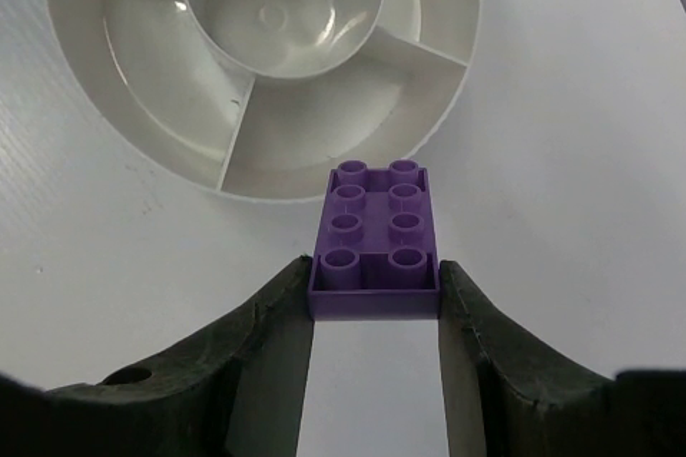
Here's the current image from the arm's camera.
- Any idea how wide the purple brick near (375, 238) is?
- about 3.1 centimetres
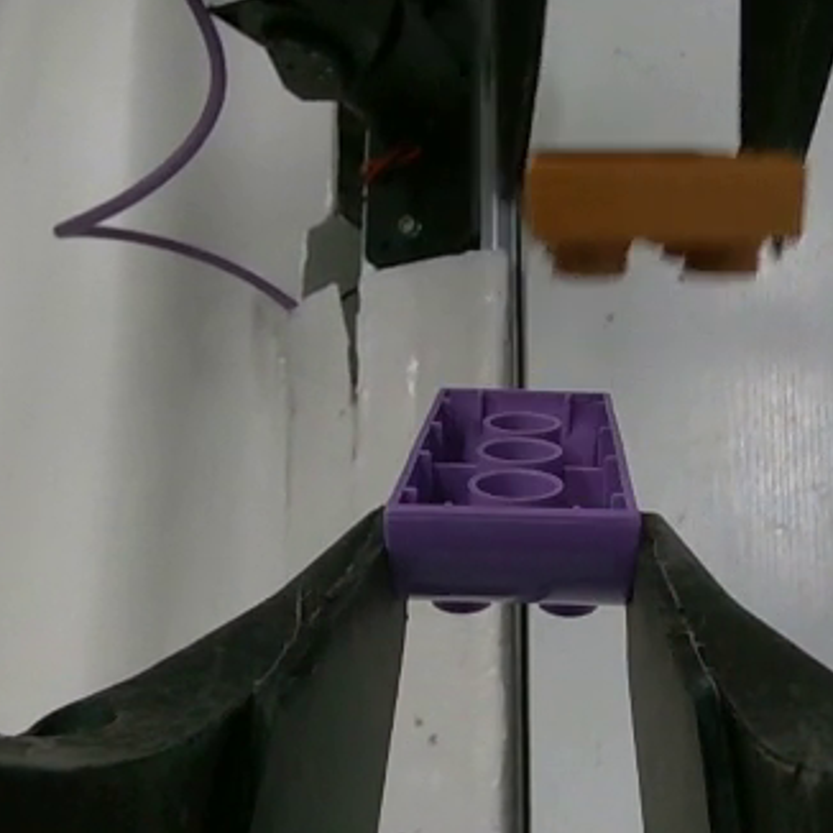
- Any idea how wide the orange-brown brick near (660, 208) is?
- about 1.2 centimetres
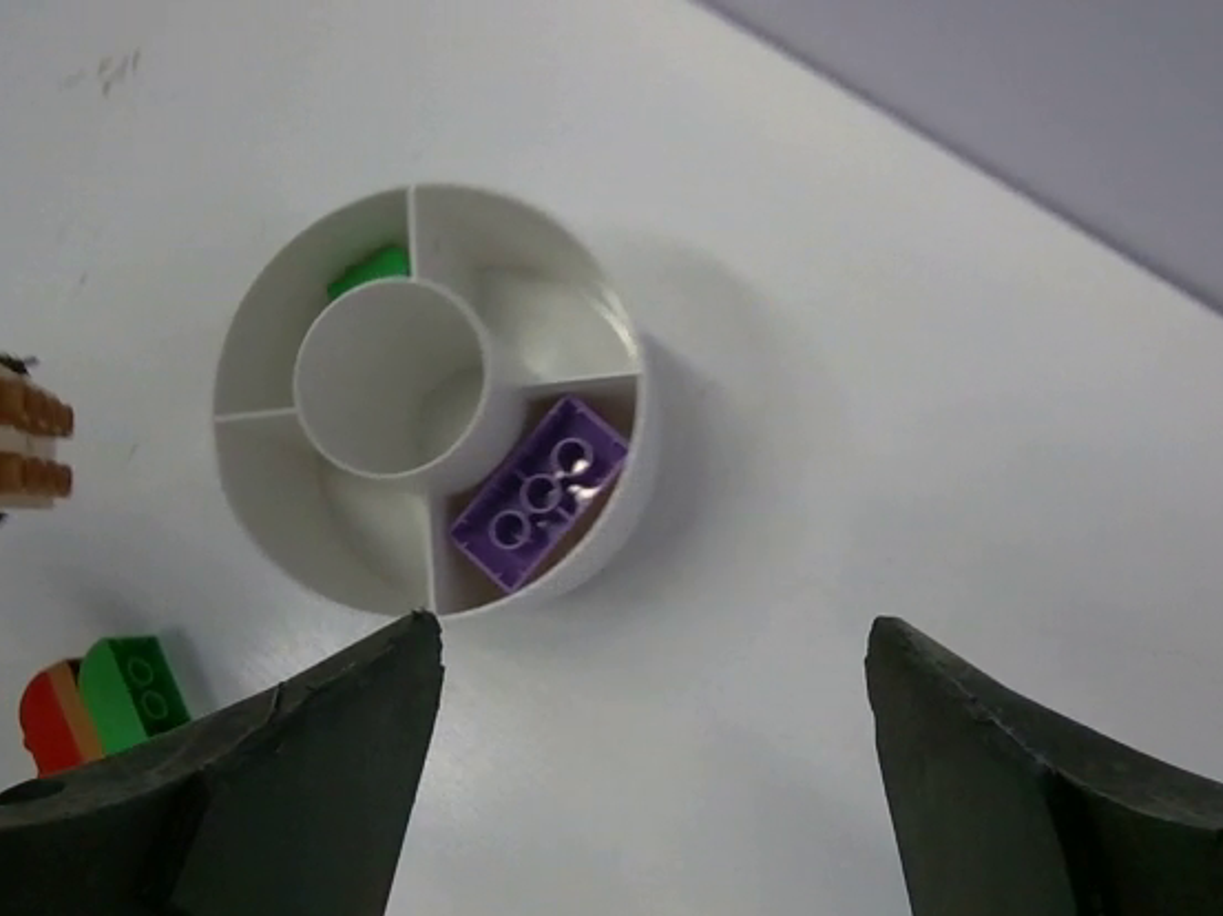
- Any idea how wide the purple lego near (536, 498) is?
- about 3.2 centimetres
